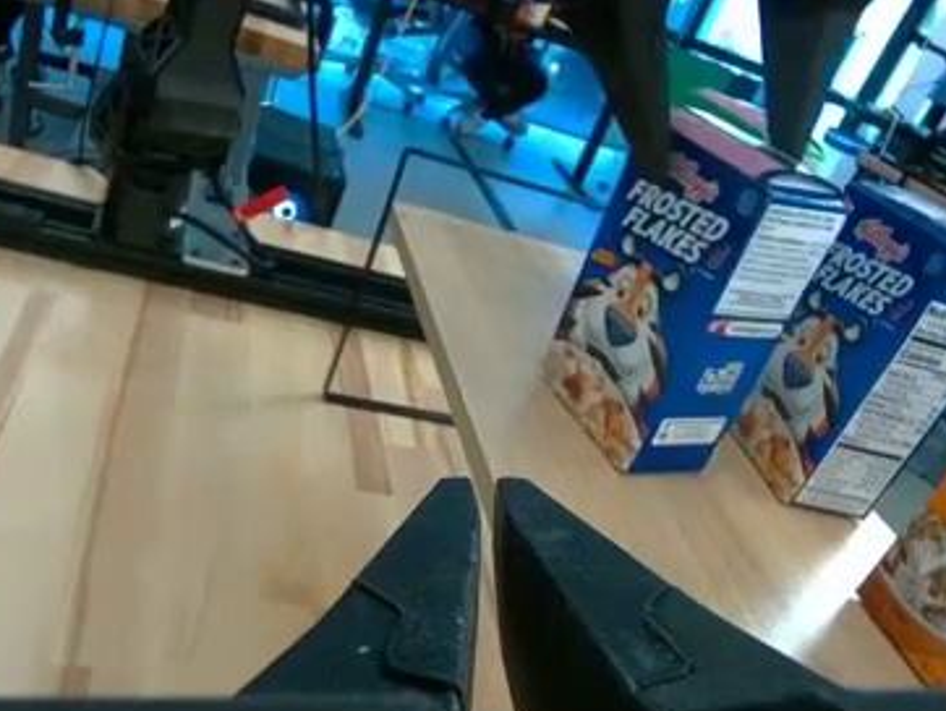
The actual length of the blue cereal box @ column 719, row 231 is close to 126 millimetres.
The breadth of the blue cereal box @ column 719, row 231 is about 82 millimetres.
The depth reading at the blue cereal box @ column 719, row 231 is 291 millimetres.
